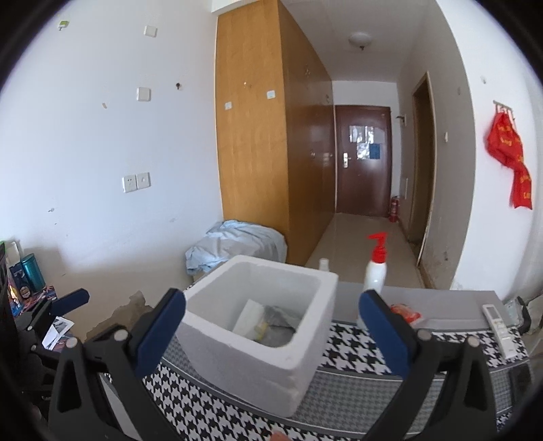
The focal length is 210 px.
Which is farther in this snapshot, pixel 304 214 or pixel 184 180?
pixel 304 214

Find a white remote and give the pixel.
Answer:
(499,326)

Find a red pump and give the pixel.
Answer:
(375, 268)

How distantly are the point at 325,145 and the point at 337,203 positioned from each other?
4.763ft

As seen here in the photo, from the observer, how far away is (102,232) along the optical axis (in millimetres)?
797

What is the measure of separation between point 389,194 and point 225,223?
120.15 inches

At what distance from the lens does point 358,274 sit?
73.31 inches

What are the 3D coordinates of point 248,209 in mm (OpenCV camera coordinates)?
(-183, -170, 1616)

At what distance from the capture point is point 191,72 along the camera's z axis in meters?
1.10

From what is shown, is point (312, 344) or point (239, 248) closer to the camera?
point (312, 344)

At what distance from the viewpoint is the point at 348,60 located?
2070mm

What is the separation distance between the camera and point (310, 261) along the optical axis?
7.172ft

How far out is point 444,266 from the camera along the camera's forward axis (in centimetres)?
118.7

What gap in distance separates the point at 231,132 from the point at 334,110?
268.6 cm

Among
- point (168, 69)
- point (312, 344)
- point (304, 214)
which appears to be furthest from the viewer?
point (304, 214)

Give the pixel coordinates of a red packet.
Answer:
(406,312)

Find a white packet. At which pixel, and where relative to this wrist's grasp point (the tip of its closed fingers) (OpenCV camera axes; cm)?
(249, 317), offset (-3.6, 10.1, 18.0)

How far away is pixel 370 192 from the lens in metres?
3.45

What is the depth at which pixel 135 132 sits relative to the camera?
0.88 metres

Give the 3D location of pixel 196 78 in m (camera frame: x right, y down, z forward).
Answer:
(-0.562, -1.131, 1.160)

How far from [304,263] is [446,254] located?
1367mm
